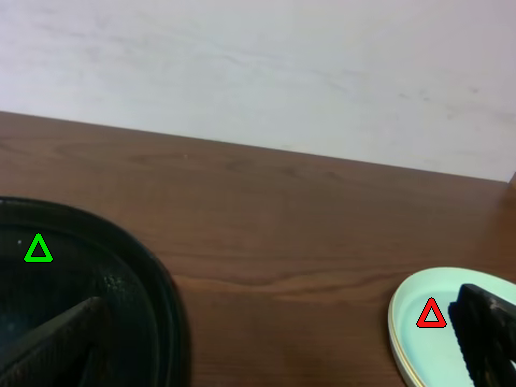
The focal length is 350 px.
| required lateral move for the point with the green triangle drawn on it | Left. |
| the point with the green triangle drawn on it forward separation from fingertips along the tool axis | 19.3 centimetres. |
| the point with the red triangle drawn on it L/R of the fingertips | Right. |
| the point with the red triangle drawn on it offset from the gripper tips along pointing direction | 18.2 centimetres. |
